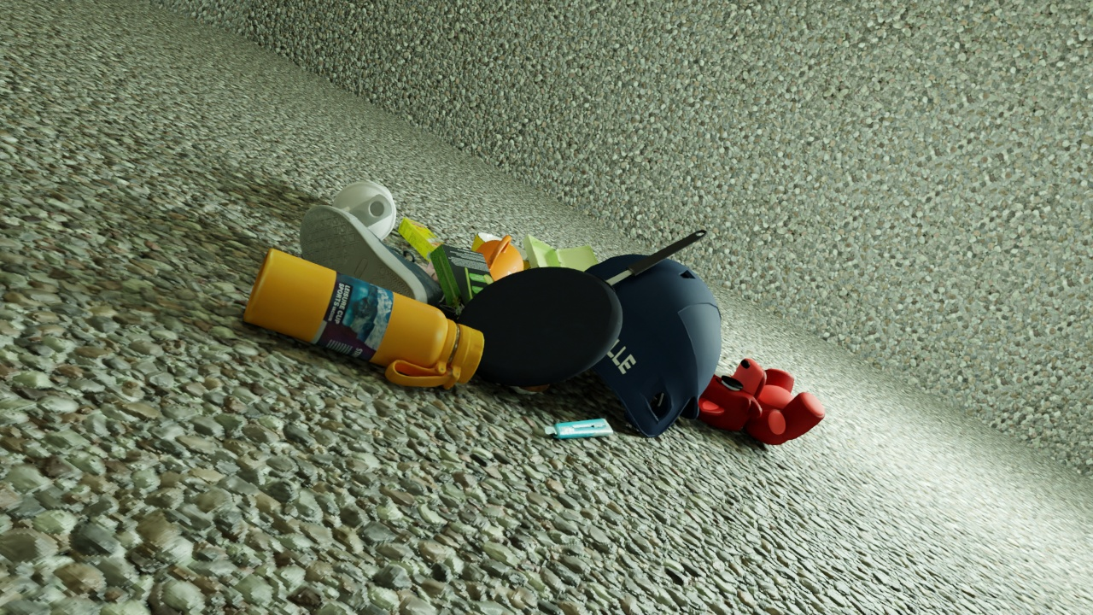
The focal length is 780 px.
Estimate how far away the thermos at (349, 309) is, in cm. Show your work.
Opposite edges: (252, 285), (476, 368)
Real size across the line of sight ≈ 24.2 cm
Size in the image = √((476 − 252)² + (368 − 285)²) = 239 px
Distance = focal length × real size / size in the image = 780 × 24.2 / 239 = 79.0 cm
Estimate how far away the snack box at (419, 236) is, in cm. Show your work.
Opposite edges: (401, 220), (433, 250)
Real size across the line of sight ≈ 7.5 cm
Size in the image = √((433 − 401)² + (250 − 220)²) = 44 px
Distance = focal length × real size / size in the image = 780 × 7.5 / 44 = 133.0 cm
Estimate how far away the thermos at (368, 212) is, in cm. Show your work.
Opposite edges: (342, 188), (395, 224)
Real size across the line of sight ≈ 10.1 cm
Size in the image = √((395 − 342)² + (224 − 188)²) = 64 px
Distance = focal length × real size / size in the image = 780 × 10.1 / 64 = 123.1 cm
